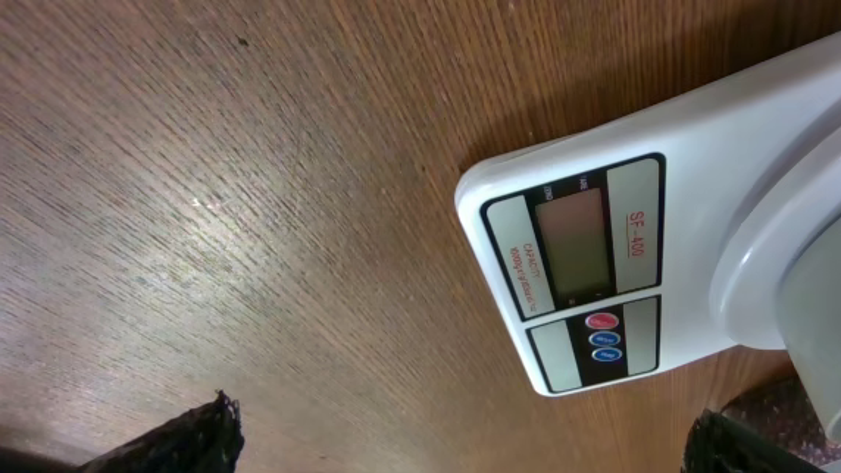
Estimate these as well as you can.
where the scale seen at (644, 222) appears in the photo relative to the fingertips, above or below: Above.
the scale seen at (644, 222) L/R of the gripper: Right.
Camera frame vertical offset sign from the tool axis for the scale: Up.
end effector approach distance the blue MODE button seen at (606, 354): 4 inches.
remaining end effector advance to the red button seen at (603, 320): 4 inches.
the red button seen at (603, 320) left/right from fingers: Right: 2 inches.
